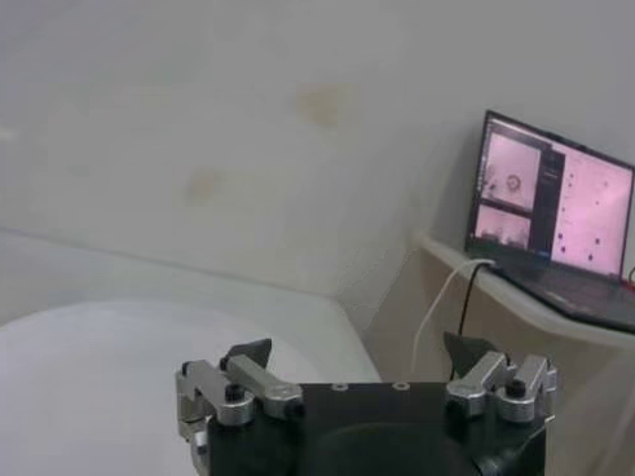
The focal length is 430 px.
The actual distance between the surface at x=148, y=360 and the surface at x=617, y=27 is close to 970 millimetres.
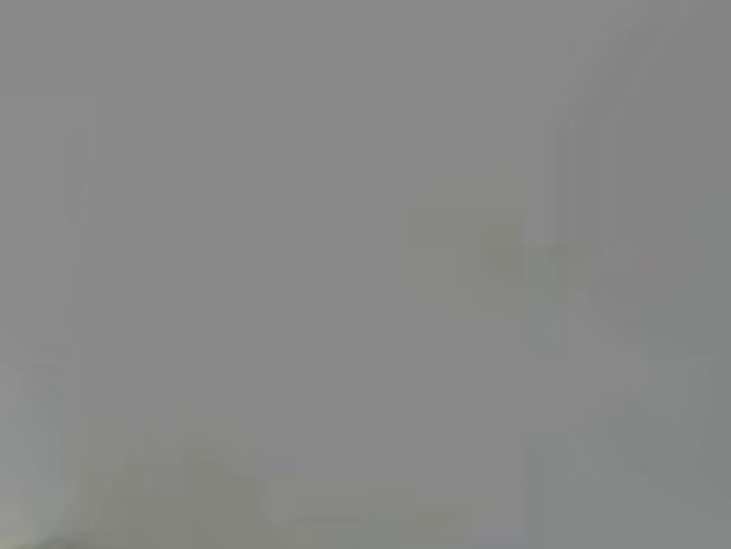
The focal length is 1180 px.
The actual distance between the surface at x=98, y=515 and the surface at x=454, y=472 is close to 225 millimetres.
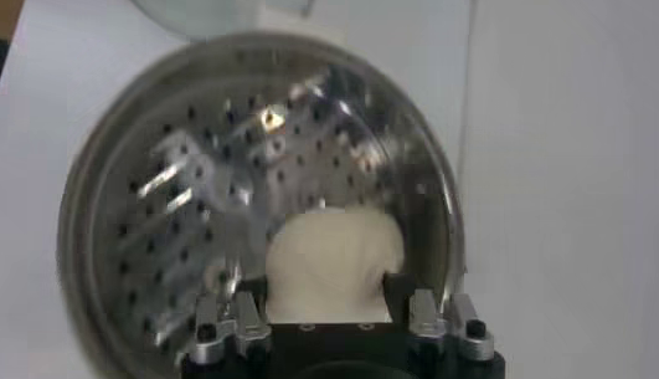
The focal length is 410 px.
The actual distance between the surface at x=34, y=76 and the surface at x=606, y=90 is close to 871 millimetres.
